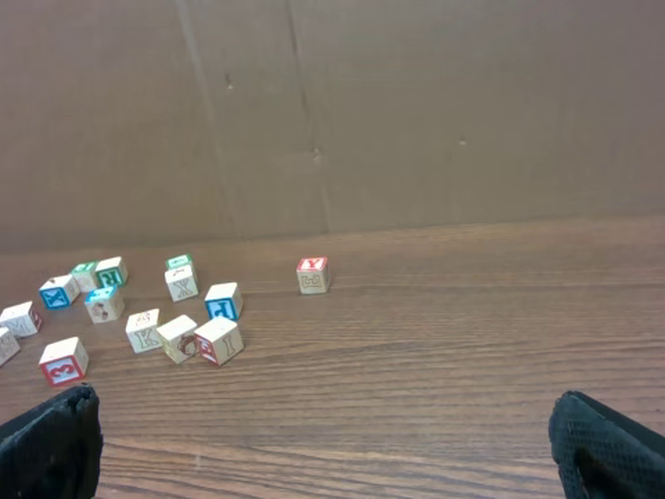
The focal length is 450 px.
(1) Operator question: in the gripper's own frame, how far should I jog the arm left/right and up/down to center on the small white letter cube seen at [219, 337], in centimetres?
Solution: left: 11, down: 17
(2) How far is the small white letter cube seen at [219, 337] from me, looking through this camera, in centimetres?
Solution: 41
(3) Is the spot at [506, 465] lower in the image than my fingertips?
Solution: yes
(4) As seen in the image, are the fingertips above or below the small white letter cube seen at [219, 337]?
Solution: below
